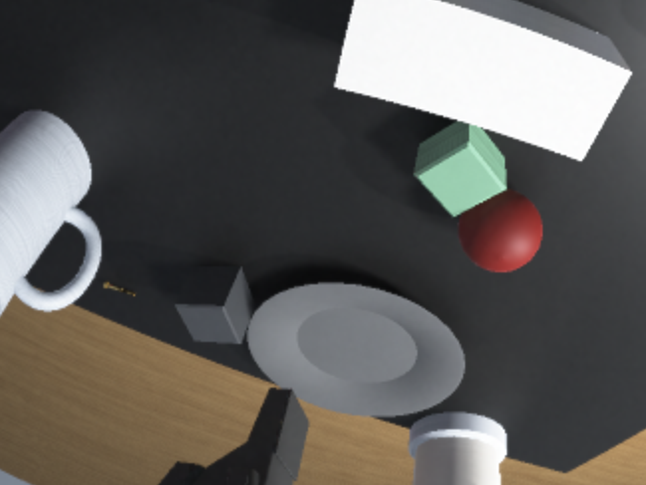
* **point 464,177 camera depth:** 22 centimetres
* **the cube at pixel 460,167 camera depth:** 22 centimetres
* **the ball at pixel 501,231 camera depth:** 23 centimetres
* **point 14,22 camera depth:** 25 centimetres
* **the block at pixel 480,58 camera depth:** 17 centimetres
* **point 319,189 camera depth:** 28 centimetres
